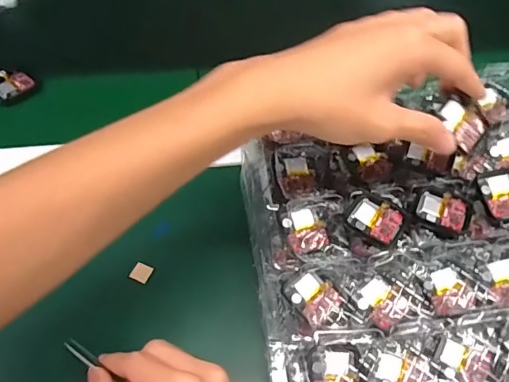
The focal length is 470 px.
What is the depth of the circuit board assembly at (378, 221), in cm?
35.4
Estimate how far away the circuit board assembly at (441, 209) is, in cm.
36.0
